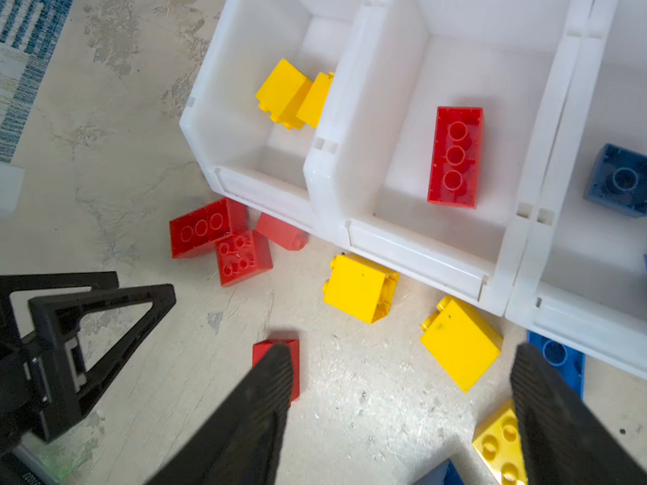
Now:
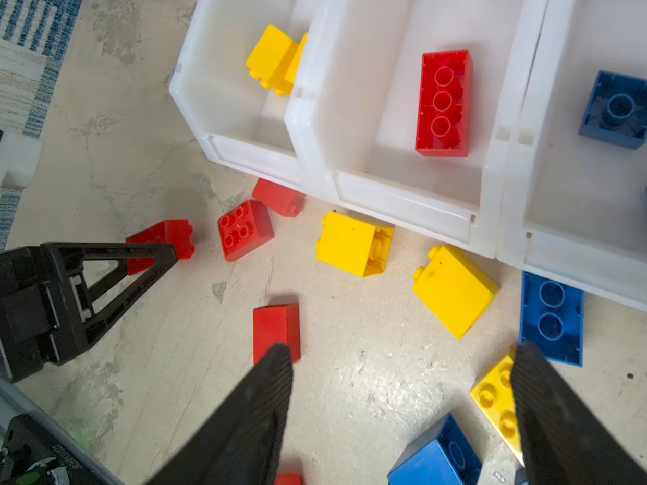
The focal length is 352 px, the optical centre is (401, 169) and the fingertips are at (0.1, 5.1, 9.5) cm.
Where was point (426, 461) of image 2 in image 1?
out of view
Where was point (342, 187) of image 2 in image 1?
[353, 234]
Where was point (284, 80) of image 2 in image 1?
[296, 116]
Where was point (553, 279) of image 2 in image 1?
[558, 341]
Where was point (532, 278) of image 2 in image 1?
[536, 336]
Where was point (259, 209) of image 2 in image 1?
[260, 240]
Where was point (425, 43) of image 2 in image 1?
[438, 92]
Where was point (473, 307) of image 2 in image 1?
[480, 362]
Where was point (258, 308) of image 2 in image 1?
[257, 343]
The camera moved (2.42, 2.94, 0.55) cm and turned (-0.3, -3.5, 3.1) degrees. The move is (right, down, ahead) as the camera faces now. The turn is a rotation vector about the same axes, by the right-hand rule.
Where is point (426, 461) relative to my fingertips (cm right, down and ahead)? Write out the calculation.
In image 1: out of view, so can't triangulate
Estimated depth ≈ 19.6 cm
Right of the camera ≈ 1.4 cm
Down from the camera ≈ 15.2 cm
From the fingertips = (right, down, depth) - fingertips = (1.4, 15.2, 19.6) - (0.1, 5.1, 9.5) = (1.3, 10.1, 10.1) cm
Is that point where the fingertips would close? no
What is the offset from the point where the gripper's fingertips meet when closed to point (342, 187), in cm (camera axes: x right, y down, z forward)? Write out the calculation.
In image 1: (353, 234)
Lens distortion: small, but non-square pixels can throw off triangulation
Estimated depth ≈ 23.3 cm
Right of the camera = (x - centre x) * depth / focal length = (342 - 401) * 23.3 / 352 = -3.9 cm
Down from the camera = (y - centre y) * depth / focal length = (187 - 169) * 23.3 / 352 = 1.2 cm
From the fingertips = (right, down, depth) - fingertips = (-3.9, 1.2, 23.3) - (0.1, 5.1, 9.5) = (-4.0, -3.9, 13.8) cm
Is that point where the fingertips would close? no
